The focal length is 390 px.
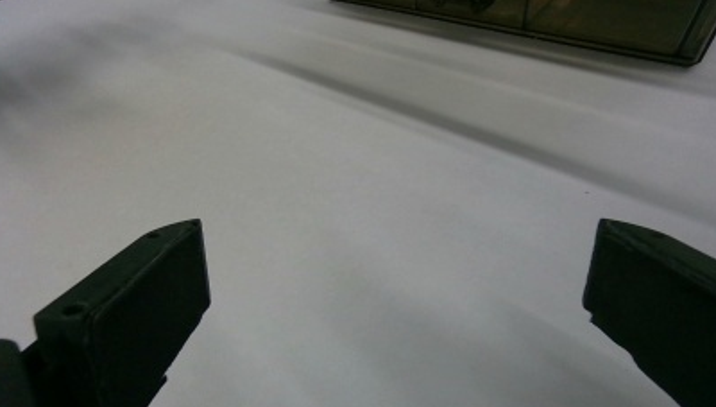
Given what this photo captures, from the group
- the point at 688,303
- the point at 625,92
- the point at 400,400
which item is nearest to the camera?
the point at 688,303

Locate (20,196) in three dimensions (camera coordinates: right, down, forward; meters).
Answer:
(-0.184, -0.004, 0.211)

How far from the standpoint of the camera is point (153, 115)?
239mm

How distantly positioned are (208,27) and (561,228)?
29.4 centimetres

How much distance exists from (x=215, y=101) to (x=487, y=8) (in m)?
0.168

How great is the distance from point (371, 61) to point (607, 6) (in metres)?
0.121

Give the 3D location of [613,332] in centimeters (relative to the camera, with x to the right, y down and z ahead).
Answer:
(5.3, 2.7, 7.9)

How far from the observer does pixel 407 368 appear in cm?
11.7

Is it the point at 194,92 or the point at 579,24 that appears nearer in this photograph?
the point at 579,24

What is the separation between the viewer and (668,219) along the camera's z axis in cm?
13.2

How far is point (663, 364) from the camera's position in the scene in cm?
6.9

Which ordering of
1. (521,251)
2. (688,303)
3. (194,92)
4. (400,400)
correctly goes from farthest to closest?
(194,92) > (521,251) > (400,400) > (688,303)

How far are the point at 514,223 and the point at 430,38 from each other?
0.465ft

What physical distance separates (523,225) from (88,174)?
221mm

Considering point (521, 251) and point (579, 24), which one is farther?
point (579, 24)

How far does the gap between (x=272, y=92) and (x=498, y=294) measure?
17.0cm

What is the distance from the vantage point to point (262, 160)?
192 millimetres

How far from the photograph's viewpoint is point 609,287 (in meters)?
0.080

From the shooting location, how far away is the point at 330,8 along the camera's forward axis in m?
0.287

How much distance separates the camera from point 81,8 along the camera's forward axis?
398 mm

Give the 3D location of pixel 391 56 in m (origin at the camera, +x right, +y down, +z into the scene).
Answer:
(0.020, -0.087, 0.231)

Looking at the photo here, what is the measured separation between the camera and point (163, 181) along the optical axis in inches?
7.72
